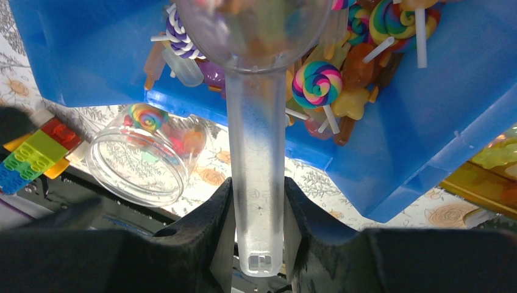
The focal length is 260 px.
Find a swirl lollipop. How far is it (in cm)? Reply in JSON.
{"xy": [316, 82], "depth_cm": 13.3}
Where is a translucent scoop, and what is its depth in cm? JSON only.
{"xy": [252, 35], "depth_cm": 8.9}
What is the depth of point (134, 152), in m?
0.297
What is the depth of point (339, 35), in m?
0.131
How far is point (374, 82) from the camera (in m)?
0.135
